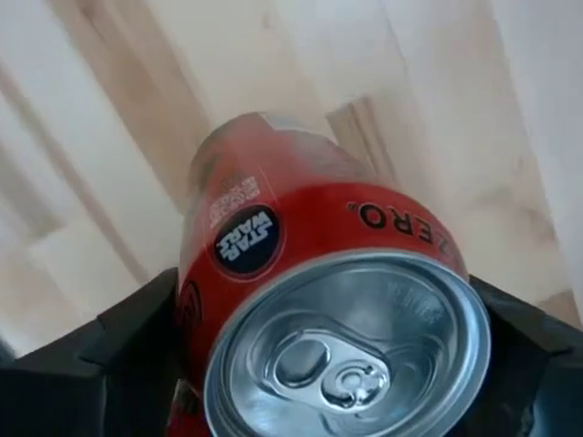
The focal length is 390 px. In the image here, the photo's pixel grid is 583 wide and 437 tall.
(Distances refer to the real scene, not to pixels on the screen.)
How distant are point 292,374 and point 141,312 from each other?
0.104ft

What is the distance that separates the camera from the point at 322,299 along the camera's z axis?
0.072 m

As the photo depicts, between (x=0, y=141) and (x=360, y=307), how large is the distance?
206 mm

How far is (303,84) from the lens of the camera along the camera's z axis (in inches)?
7.54

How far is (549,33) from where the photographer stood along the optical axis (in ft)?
0.629

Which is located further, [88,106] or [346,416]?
[88,106]

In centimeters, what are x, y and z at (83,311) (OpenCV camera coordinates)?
(-12.5, 5.6, 22.8)

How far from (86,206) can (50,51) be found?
7.8 centimetres

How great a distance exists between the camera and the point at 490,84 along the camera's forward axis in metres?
0.198

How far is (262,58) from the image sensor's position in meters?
0.186

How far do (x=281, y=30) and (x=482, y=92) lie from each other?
0.103 metres

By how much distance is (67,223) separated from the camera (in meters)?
0.208

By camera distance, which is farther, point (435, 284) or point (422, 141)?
point (422, 141)

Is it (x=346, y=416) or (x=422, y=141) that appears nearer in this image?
(x=346, y=416)

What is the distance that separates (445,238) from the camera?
7.8cm

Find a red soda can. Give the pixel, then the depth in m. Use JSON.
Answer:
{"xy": [321, 282], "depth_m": 0.071}

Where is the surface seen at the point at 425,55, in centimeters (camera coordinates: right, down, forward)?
(6.3, -7.7, 19.1)

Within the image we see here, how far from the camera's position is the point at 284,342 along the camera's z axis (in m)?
0.074
